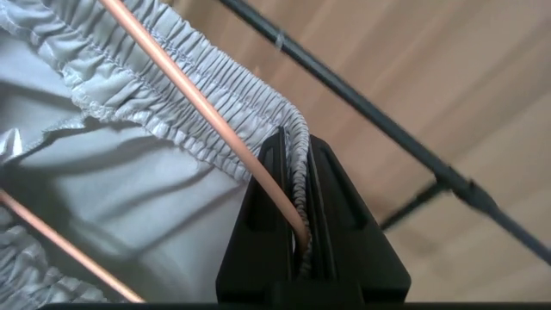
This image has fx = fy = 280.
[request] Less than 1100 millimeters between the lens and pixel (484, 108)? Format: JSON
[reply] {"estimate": true}
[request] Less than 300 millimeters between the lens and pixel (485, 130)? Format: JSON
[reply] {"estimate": false}
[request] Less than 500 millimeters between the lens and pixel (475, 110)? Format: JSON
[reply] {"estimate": false}
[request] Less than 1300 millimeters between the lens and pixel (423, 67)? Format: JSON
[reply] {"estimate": true}
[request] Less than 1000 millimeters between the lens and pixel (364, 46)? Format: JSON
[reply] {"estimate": true}
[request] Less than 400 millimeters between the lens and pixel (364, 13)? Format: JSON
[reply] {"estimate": false}
